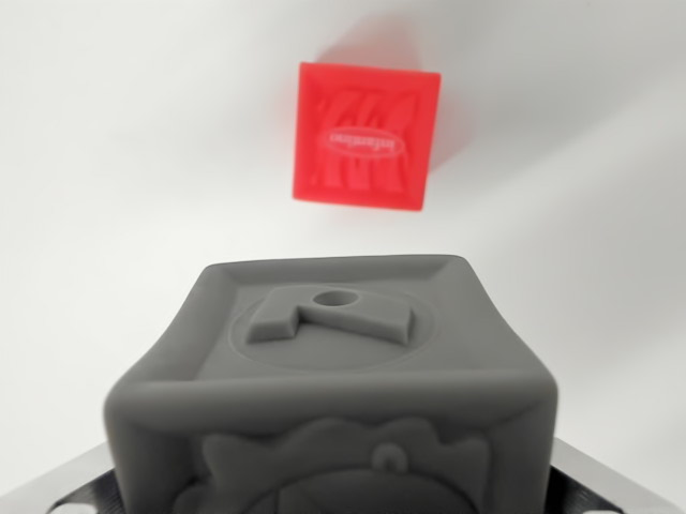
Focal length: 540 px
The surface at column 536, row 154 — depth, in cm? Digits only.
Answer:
26.7
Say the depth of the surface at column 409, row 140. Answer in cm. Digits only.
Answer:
21.3
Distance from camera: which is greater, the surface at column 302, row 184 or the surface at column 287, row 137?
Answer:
surface at column 287, row 137
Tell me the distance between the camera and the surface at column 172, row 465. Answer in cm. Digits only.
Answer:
7.2
